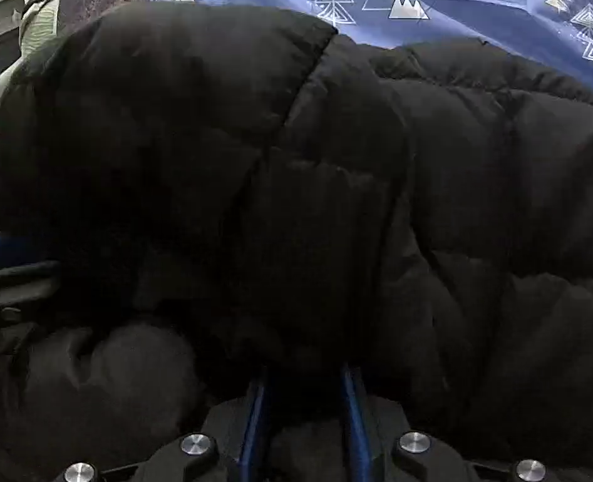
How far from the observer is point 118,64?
10.1 centimetres

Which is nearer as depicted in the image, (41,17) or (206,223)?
(206,223)

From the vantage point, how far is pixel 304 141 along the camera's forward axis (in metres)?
0.100

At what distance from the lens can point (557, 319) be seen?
3.87 inches

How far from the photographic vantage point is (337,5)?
2.538 ft

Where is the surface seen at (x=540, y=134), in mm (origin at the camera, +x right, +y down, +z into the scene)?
(77, -36, 103)

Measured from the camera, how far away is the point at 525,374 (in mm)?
97

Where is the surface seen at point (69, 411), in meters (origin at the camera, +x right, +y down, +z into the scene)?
(-0.073, 0.052, 0.099)

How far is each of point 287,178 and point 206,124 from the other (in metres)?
0.028

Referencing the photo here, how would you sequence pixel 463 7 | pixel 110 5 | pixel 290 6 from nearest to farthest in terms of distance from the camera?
1. pixel 463 7
2. pixel 290 6
3. pixel 110 5

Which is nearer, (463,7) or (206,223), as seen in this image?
(206,223)

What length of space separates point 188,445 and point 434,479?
4.9cm

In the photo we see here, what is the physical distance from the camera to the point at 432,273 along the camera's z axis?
0.104 metres

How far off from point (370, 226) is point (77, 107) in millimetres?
98

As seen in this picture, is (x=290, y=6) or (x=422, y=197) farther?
(x=290, y=6)

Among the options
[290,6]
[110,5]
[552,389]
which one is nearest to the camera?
[552,389]

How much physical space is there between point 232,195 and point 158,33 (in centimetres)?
5.7

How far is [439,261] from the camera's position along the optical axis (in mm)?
105

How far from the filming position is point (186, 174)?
105 mm

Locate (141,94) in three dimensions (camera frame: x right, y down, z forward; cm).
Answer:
(-4.5, -4.4, 10.2)

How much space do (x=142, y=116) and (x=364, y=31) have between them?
0.817 meters

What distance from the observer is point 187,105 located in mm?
102

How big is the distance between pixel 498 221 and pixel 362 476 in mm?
80
